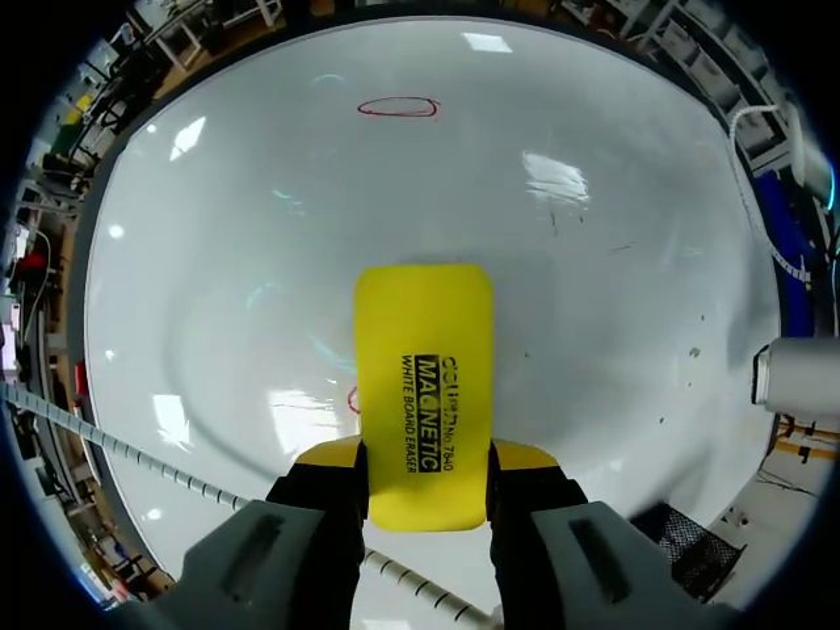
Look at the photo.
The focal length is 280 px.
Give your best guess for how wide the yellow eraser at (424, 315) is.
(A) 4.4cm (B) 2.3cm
A
